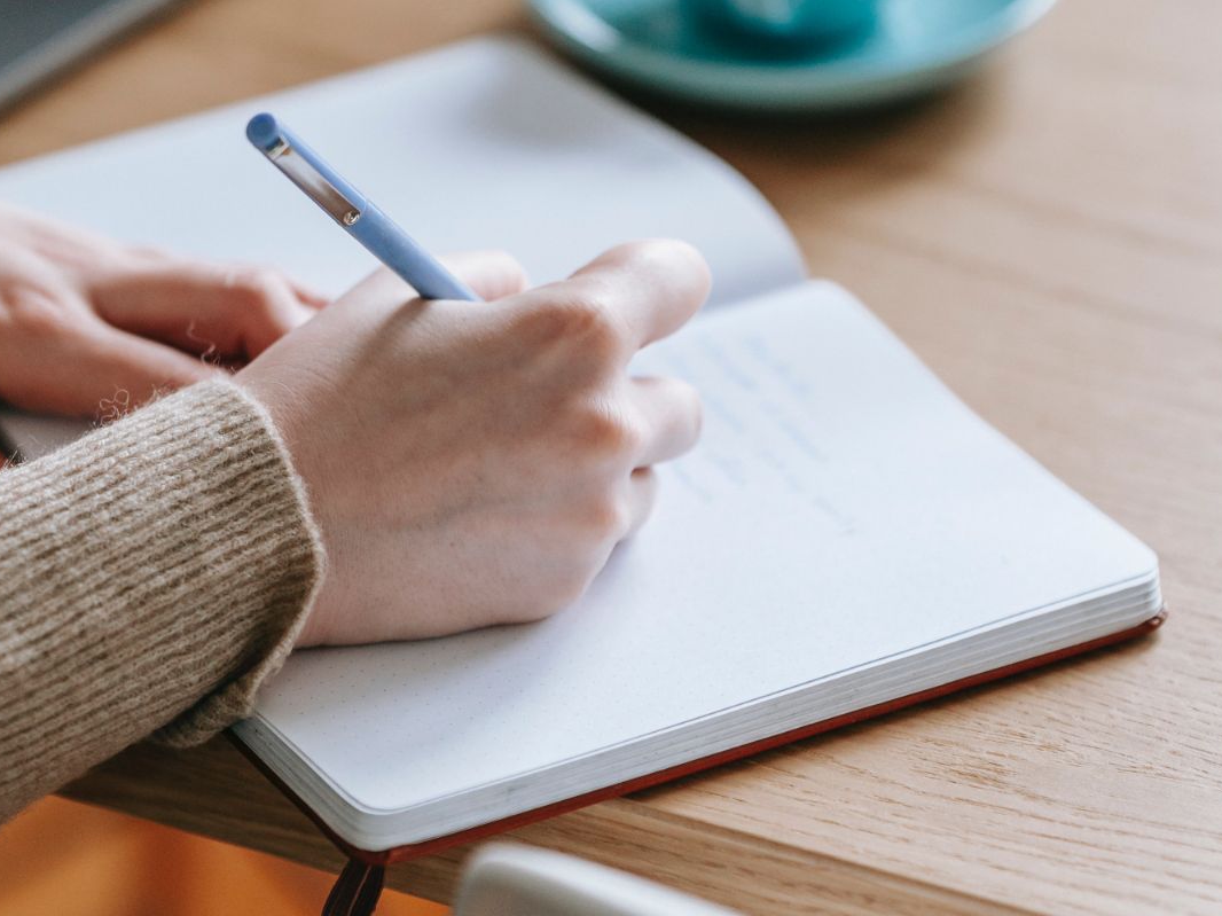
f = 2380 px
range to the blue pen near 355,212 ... 57 centimetres
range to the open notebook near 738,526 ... 61 centimetres
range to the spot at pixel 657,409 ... 61 centimetres
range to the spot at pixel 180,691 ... 56 centimetres
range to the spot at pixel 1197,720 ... 58 centimetres
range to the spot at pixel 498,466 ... 59 centimetres
